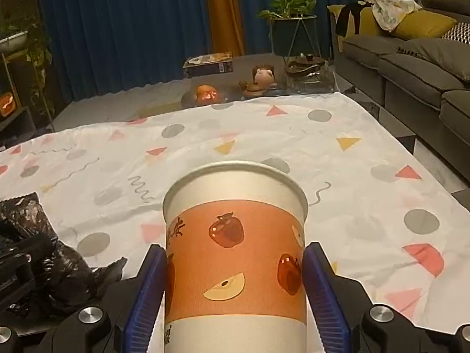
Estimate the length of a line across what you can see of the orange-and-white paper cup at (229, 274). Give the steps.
Physical size ~ 4.8 cm
Opposite edges: (168, 274), (300, 274)
Size in pixels = 300 - 168 = 132 px
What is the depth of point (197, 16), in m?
2.805
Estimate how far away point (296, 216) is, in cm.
12.8
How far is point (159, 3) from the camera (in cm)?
269.7
